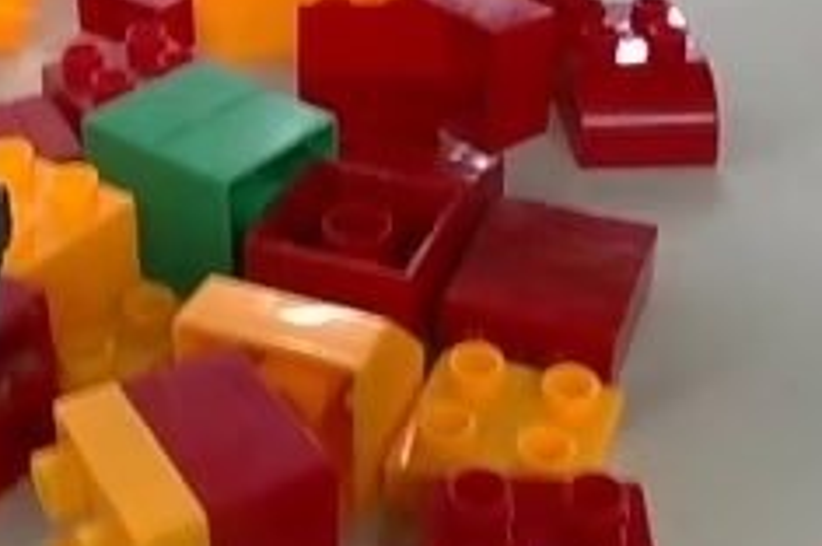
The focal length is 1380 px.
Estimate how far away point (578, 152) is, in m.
0.322
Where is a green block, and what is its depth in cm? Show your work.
Location: (204, 145)
Opposite edges: (139, 204), (320, 113)
Size in pixels = sqrt((320 - 139)**2 + (204 - 113)**2) = 203 px
Real size ~ 3.8 cm
Depth = focal length * real size / size in pixels = 1380 * 3.8 / 203 = 25.8 cm
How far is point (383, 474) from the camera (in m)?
0.219
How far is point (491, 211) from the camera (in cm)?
26.5
